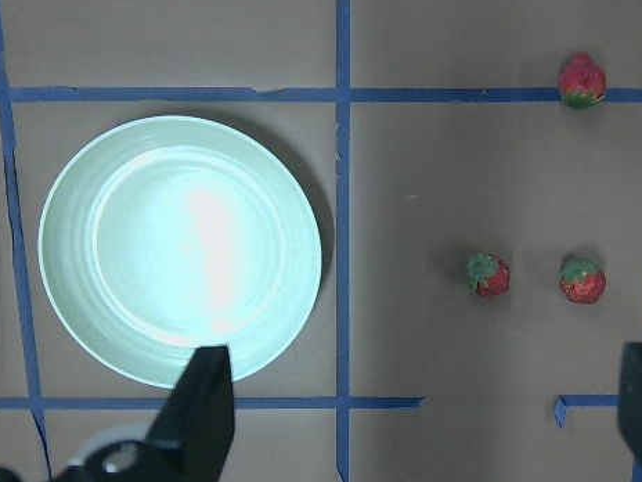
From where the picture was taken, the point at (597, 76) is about 16.3in away.
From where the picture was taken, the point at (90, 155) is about 18.1in away.
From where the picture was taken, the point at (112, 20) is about 17.8in away.
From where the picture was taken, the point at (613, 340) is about 19.2in away.
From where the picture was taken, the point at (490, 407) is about 20.1in away.
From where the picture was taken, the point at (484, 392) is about 19.9in away.
